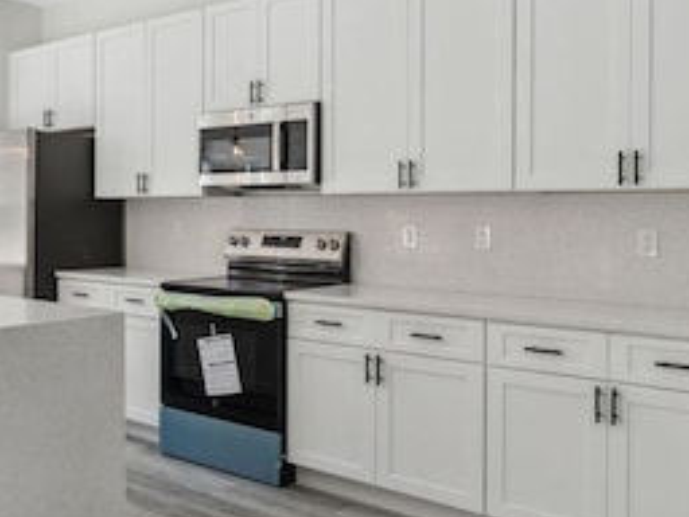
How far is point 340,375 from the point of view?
3.81 metres

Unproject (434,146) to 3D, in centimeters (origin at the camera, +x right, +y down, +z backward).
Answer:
(36, -49, -388)

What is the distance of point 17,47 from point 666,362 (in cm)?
443

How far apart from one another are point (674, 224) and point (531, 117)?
0.67 m

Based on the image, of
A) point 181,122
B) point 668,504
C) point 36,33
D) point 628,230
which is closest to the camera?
point 668,504

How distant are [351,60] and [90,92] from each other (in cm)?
186

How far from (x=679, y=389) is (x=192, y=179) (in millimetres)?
2571

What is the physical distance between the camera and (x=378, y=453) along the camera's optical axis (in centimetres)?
373

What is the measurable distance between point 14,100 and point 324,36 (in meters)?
2.50

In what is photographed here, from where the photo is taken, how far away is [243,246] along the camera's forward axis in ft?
15.6

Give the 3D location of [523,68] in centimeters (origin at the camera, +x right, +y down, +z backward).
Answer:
(69, -77, -365)

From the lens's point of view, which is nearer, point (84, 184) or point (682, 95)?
point (682, 95)

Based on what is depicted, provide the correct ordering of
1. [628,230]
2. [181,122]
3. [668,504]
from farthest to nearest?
[181,122], [628,230], [668,504]

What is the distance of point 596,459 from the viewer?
3294 millimetres

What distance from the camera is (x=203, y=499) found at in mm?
3789

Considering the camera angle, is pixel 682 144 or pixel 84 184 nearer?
pixel 682 144

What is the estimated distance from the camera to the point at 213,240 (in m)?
4.97

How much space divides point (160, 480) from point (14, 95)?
2.94 m

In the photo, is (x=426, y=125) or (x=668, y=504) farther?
(x=426, y=125)

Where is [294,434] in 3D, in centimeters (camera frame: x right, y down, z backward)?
(-25, 79, -395)

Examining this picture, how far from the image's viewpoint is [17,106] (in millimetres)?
5436

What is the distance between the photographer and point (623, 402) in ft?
10.6

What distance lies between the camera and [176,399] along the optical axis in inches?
168
